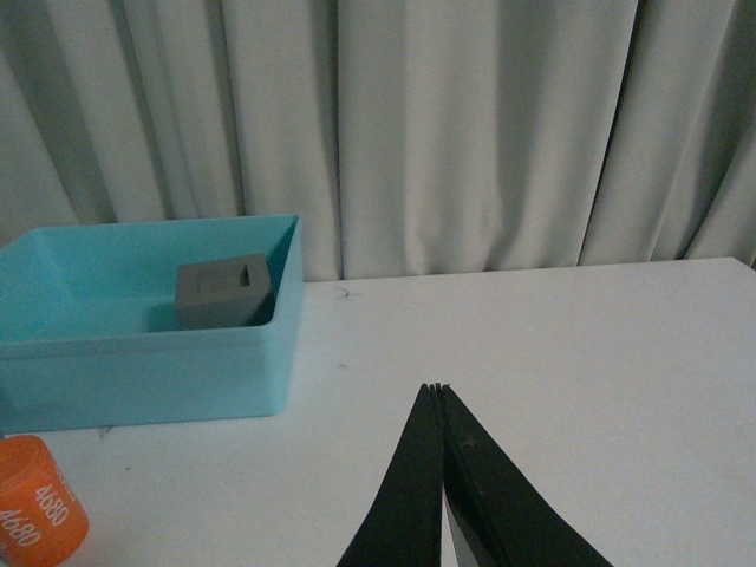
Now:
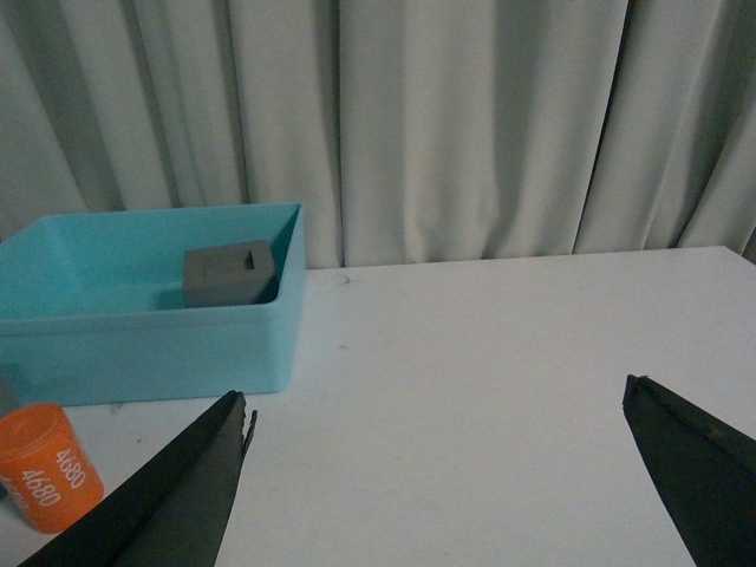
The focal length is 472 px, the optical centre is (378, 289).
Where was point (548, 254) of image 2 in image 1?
[553, 266]
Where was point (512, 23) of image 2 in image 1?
[516, 29]
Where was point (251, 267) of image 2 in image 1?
[246, 283]
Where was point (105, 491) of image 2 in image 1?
[91, 526]
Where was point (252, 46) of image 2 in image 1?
[247, 54]
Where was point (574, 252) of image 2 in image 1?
[580, 263]
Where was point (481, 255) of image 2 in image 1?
[483, 267]
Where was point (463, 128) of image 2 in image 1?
[466, 137]
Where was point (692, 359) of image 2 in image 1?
[705, 379]
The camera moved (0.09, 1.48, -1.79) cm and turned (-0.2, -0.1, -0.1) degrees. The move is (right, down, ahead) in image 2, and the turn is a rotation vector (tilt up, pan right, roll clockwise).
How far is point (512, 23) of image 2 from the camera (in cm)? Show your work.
Same point in image 1: (516, 29)
Lens distortion: small
Corrected for the turn = (516, 29) rotated by (0.2, 0.1, 0.1) degrees = (518, 27)
Shift in x = 518 - 512 = 6 px, too small to triangulate
Depth by eye ≈ 49.4 cm
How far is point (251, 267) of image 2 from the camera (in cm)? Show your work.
Same point in image 1: (246, 283)
Lens distortion: small
Corrected for the turn = (246, 283) rotated by (0.2, 0.1, 0.1) degrees = (247, 281)
Shift in y = 281 - 267 = 14 px
Pixels from centre = 281 - 289 = -8 px
Depth = (focal length * move down - pixels from centre * move ahead) / shift = (472 * 1.48 - (-8) * (-1.79)) / 14 = (698.56 - 14.32) / 14 = 684.24 / 14 = 48.9 cm
